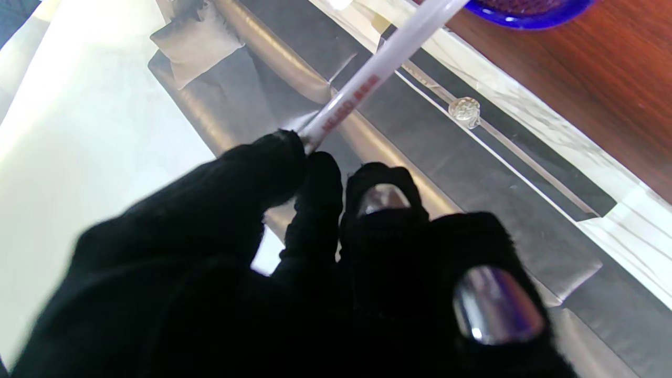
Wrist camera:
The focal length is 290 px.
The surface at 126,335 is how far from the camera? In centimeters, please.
4.9 cm

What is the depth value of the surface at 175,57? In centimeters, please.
55.8 cm

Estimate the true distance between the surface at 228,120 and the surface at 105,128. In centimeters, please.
27.5 cm

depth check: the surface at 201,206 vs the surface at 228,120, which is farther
the surface at 228,120

